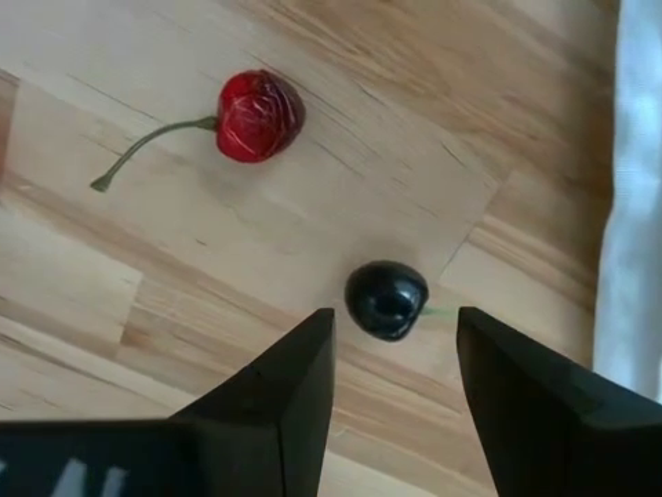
how much deeper in the frame is the spot at pixel 451,240 than the spot at pixel 563,454
A) 82 millimeters
B) 50 millimeters
Answer: A
The spot at pixel 206,403 vs the spot at pixel 117,160: is the first one farther from the camera?
A) No
B) Yes
Answer: A
How far into the scene is the spot at pixel 208,439, counting from the camera?
A) 39 millimeters
B) 75 millimeters
C) 20 millimeters
Answer: A
